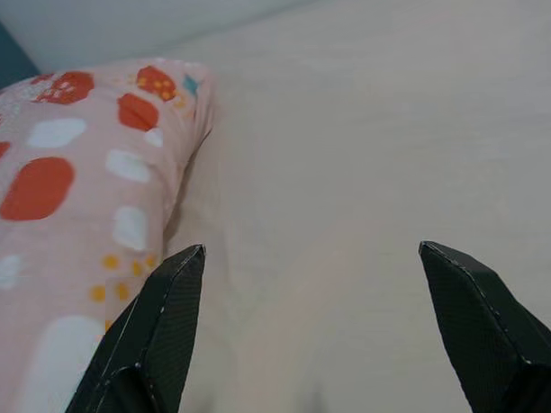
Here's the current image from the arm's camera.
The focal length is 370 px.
Comparing the pillow at x=89, y=224 with the spot at x=179, y=114, the object at greater depth is the spot at x=179, y=114.
Between the spot at x=147, y=41 and the spot at x=267, y=332, the more distant from the lens is the spot at x=147, y=41.
The spot at x=179, y=310 has a depth from the camera of 0.087m.
The image puts the spot at x=311, y=219 at a depth of 0.372m.
Relative to the camera, the spot at x=465, y=283 sits at a depth of 0.086m.
